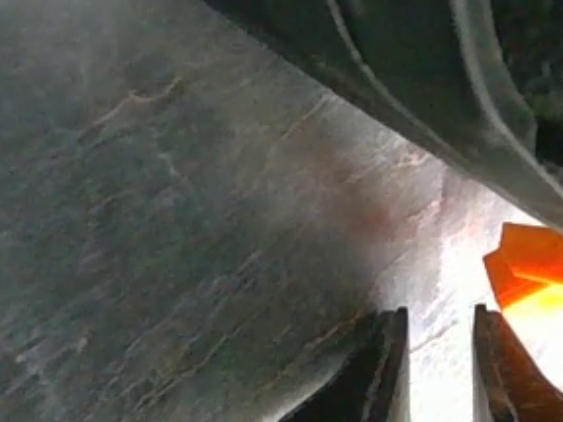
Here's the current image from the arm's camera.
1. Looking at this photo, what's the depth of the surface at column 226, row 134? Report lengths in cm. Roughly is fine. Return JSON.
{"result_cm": 10}
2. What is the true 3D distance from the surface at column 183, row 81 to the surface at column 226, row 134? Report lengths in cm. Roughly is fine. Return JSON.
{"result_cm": 1}
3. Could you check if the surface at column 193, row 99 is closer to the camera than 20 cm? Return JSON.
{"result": true}
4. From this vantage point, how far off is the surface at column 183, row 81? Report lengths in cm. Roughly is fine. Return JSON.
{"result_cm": 9}
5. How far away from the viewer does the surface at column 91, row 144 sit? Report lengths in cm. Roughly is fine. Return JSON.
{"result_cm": 8}
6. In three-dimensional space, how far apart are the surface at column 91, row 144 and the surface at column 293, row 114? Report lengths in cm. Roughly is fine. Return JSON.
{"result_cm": 3}
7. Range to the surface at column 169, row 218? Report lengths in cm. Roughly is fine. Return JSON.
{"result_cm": 10}
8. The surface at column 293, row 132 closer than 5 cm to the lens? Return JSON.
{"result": false}
